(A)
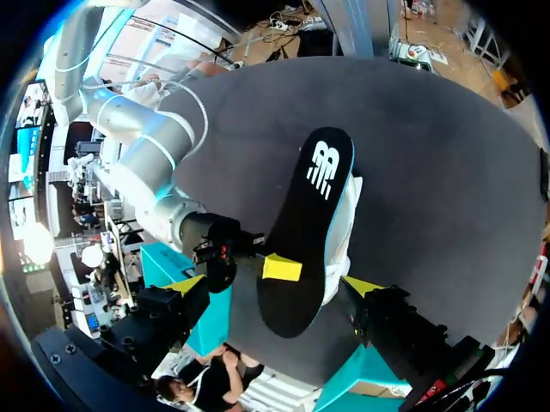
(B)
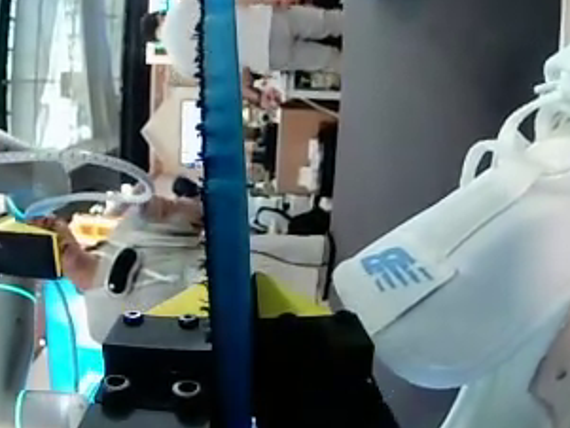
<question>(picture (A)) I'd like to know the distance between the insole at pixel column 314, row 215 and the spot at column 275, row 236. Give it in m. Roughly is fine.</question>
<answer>0.05</answer>
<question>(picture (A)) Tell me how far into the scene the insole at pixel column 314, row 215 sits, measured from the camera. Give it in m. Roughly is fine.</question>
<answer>0.18</answer>
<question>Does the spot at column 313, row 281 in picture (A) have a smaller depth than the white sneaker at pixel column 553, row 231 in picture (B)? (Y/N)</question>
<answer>N</answer>
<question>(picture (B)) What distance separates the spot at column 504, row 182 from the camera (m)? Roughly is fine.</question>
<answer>0.12</answer>
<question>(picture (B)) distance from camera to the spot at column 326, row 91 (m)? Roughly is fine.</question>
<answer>2.54</answer>
